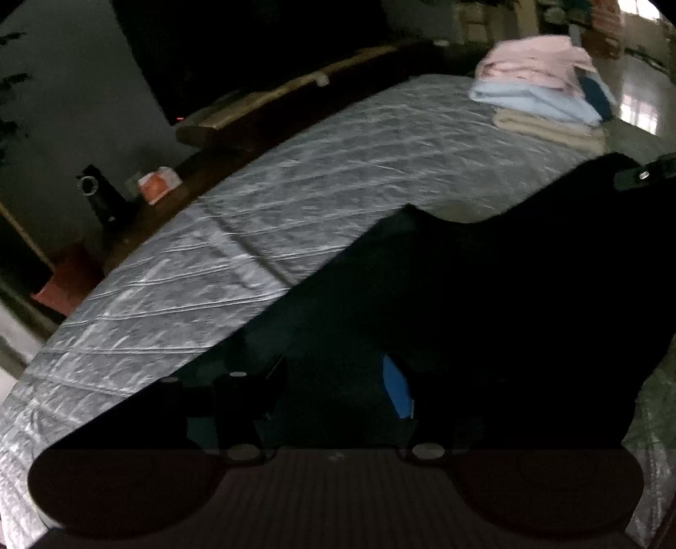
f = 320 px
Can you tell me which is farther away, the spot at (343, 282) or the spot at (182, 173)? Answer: the spot at (182, 173)
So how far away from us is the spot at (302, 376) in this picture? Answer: approximately 7.1 inches
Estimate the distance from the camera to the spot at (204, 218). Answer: approximately 14.2 inches
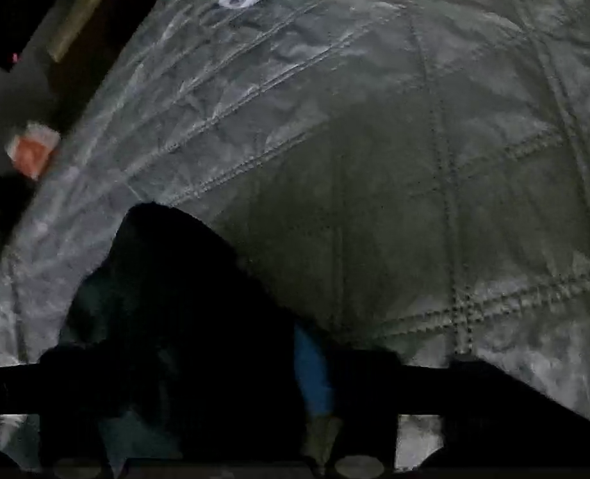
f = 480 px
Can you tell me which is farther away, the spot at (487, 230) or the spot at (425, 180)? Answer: the spot at (425, 180)
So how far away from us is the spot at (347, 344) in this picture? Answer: approximately 6.6 inches
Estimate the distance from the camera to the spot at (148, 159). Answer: approximately 12.7 inches
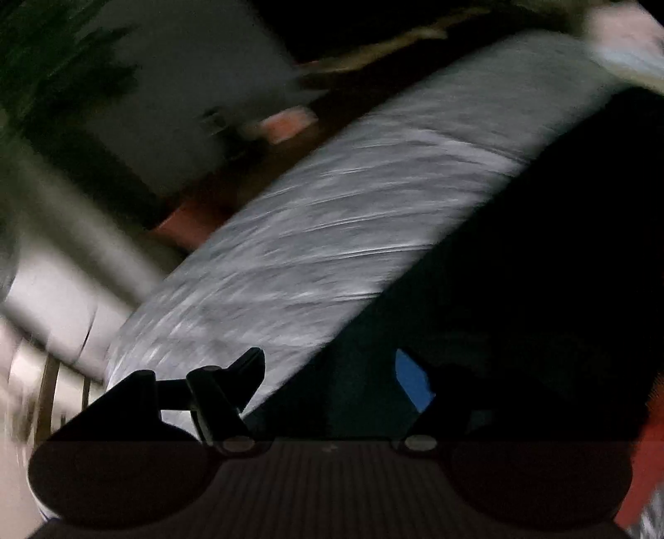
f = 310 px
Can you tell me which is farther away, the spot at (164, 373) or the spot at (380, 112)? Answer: the spot at (380, 112)
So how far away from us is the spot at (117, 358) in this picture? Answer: approximately 15.5 inches
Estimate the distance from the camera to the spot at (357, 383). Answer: approximately 7.8 inches
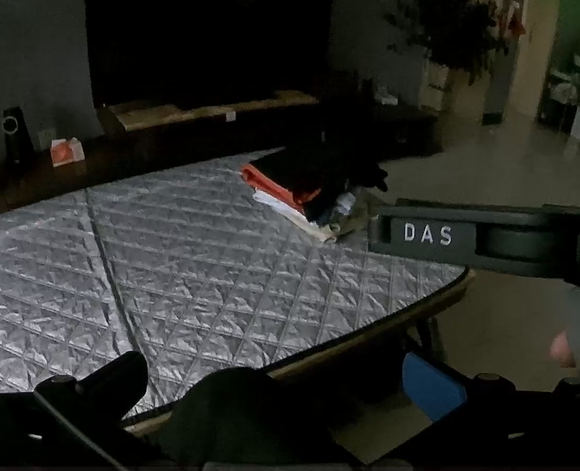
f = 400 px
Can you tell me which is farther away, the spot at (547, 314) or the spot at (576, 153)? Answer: the spot at (576, 153)
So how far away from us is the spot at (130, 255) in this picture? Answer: approximately 22.9 inches
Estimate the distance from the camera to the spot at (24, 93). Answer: approximately 43.4 inches
